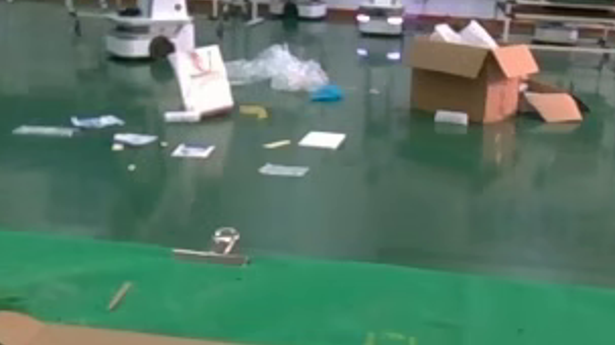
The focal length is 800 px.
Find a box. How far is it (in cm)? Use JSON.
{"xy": [465, 80], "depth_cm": 405.8}
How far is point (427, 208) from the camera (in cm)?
304.5
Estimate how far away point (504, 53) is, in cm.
406.6
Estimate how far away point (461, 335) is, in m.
0.650
